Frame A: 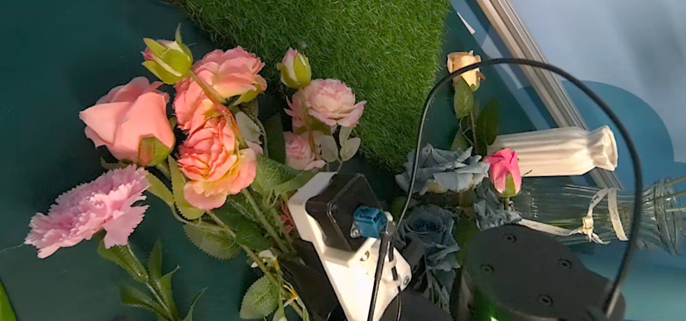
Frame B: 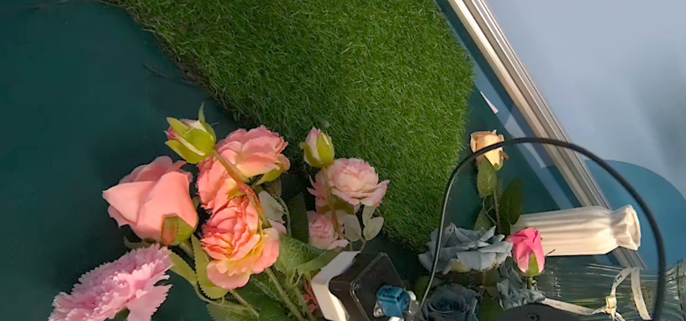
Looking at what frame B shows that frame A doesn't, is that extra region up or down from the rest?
Up.
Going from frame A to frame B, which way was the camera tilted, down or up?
Up.
